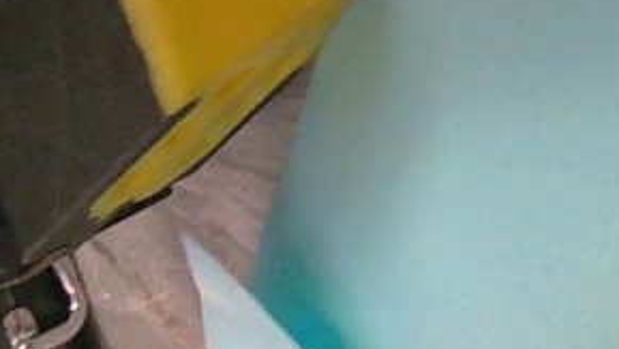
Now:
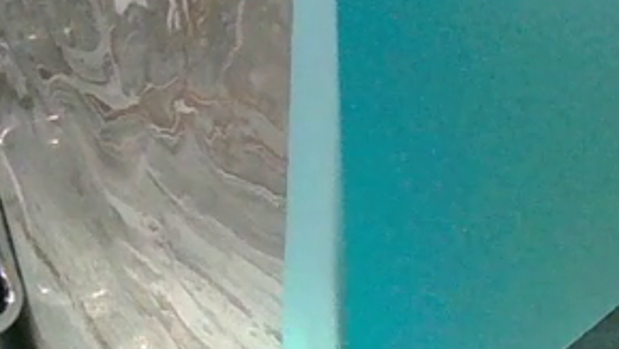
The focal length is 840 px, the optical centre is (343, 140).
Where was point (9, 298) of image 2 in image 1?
[72, 305]
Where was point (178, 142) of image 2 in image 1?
hidden
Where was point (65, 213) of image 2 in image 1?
hidden
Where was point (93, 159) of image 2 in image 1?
hidden
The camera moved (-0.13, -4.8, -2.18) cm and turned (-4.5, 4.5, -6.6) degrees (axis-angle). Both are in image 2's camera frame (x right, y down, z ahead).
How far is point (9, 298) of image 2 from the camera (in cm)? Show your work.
Match in image 1: (72, 305)
Lens distortion: small
Corrected for the turn = (72, 305) rotated by (4.5, -4.5, 6.6) degrees = (-13, 205)
Parallax in y = 205 − 298 = -93 px
Pixels from centre = 205 − 140 = 65 px
Depth = (focal length × move down − pixels from centre × move ahead) / parallax = (840 × (-4.8) − 65 × (-2.18)) / (-93) = (-4032 − (-141.7)) / (-93) = -3890.3 / (-93) = 41.8 cm
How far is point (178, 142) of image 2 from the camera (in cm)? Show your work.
Match in image 1: hidden, so can't triangulate
Depth ≈ 20.9 cm
